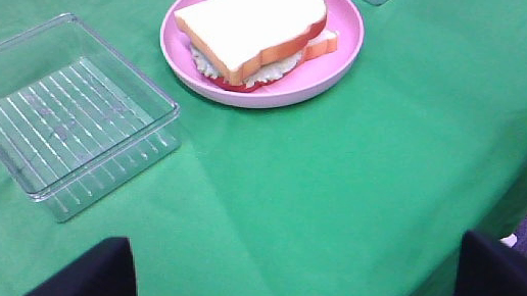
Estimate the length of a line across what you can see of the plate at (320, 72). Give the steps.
Physical size ≈ 20.7 cm
Edges: (160, 38), (363, 38)
Apparent size = 363 - 160 = 203 px
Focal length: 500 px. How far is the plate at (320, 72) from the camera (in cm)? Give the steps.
Depth = focal length × physical size / apparent size = 500 × 20.7 / 203 = 51.0 cm
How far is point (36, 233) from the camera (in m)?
0.41
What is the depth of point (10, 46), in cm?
48.7
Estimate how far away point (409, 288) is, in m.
0.39
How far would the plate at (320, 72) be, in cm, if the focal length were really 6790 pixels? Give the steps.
Depth = focal length × physical size / apparent size = 6790 × 20.7 / 203 = 692.4 cm
